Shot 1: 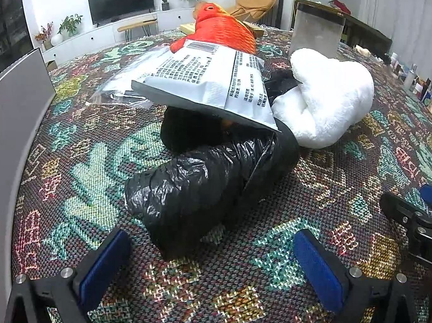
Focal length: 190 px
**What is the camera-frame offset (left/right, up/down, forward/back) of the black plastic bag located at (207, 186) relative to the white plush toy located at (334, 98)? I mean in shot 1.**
left: 3.5 inches, then down: 2.3 inches, then back: 0.8 inches

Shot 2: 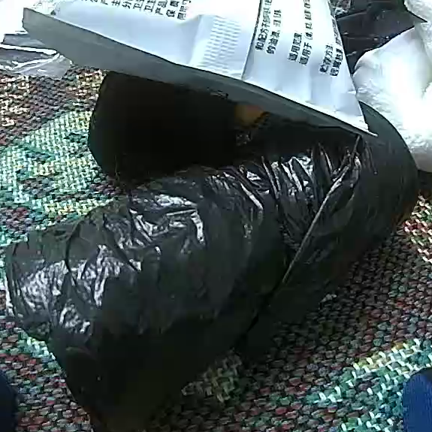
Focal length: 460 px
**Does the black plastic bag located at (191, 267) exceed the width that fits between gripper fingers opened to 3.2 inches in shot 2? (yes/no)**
no

